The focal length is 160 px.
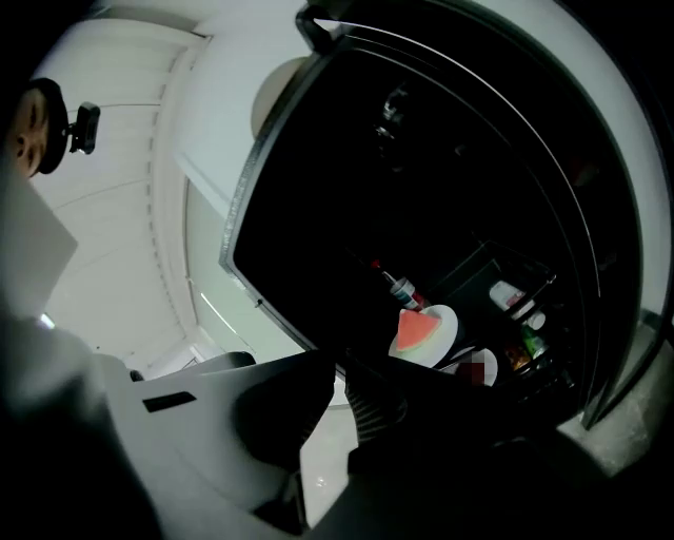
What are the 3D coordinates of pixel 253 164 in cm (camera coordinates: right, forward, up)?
(-9.8, 15.1, 12.5)

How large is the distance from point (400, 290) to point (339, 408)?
144.5 cm

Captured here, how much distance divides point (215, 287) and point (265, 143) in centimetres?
188.5

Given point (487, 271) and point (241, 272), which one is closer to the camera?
point (241, 272)

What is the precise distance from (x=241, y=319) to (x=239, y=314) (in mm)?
58

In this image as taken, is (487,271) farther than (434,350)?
Yes

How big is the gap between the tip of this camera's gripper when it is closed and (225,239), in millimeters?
225

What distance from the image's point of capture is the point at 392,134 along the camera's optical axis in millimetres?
144

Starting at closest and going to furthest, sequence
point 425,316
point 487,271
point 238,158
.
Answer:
point 425,316 < point 487,271 < point 238,158

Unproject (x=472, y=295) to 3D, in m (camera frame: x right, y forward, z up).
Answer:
(0.385, 0.375, -0.069)

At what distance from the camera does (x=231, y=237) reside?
0.209m

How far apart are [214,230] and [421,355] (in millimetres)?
1506

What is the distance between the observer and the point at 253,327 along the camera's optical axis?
4.802ft

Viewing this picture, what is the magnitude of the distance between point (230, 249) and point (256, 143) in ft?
0.509

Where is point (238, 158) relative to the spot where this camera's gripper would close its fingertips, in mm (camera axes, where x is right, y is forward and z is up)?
(-452, 467, 574)

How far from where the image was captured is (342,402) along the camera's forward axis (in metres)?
1.118

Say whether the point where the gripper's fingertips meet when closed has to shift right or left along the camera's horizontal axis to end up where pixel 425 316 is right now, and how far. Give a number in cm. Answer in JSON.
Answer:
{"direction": "right", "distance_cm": 16.2}

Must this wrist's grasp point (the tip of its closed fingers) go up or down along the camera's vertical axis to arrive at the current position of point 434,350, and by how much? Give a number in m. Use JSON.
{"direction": "down", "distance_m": 0.071}

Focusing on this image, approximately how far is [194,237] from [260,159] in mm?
1860

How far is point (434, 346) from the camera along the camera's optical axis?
0.724ft

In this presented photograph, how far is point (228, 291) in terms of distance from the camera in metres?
1.384

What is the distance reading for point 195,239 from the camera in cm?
132.1

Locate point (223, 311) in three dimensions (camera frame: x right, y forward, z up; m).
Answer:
(-1.392, 1.672, -0.486)

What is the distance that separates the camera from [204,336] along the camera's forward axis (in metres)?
2.906

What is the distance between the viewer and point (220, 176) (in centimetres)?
66.4

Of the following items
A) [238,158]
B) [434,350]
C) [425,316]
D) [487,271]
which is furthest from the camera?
[238,158]

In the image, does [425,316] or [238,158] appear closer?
[425,316]
